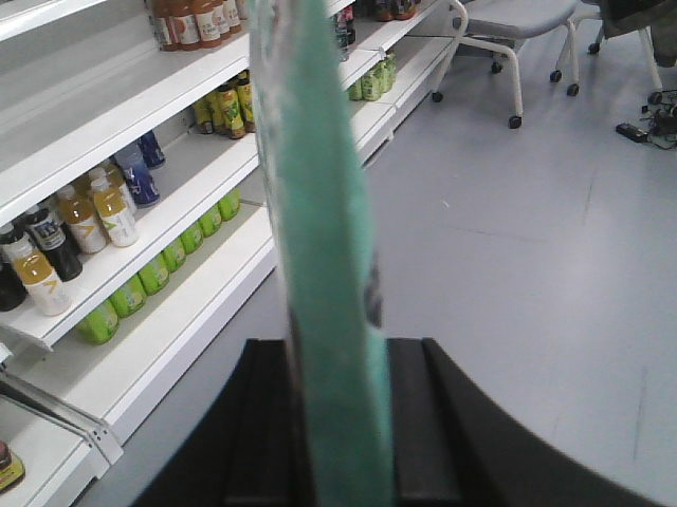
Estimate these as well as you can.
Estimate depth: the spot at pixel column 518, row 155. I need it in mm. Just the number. 2204
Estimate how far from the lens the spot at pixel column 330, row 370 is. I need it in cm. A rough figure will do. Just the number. 8
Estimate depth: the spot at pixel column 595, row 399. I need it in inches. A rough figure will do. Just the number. 51
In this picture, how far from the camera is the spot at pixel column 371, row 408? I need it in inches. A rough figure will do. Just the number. 3
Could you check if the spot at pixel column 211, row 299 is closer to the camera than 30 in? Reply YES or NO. NO
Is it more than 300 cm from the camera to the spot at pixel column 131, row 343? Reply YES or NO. NO
